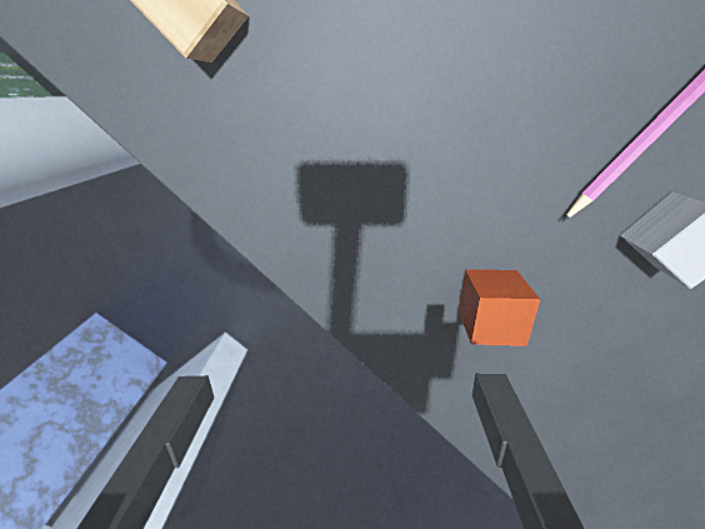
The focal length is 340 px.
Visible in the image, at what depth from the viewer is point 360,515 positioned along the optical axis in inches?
79.70

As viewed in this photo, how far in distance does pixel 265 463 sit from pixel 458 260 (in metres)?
2.014

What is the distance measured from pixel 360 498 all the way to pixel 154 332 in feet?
4.737

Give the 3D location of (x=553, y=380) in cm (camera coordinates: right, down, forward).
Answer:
(13.8, 7.9, 22.8)

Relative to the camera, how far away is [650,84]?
14.3 cm

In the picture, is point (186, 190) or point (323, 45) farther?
point (186, 190)

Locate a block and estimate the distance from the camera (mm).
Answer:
[685,239], 150 mm

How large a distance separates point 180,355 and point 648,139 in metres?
1.675

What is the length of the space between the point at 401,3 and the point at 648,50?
0.108 metres

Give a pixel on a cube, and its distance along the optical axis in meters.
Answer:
(498, 307), 0.167 meters

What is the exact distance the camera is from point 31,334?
1.487 meters

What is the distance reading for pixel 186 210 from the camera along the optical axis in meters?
1.178

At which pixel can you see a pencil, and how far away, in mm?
(671, 113), 142 mm

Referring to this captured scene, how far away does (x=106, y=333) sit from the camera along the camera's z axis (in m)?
1.394

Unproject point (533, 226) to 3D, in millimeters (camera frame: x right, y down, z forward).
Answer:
(98, -21, 177)

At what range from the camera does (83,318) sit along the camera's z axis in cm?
143.0

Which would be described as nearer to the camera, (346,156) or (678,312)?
(346,156)

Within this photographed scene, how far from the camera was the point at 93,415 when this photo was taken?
1.205 metres

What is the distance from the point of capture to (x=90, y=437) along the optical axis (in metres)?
1.166
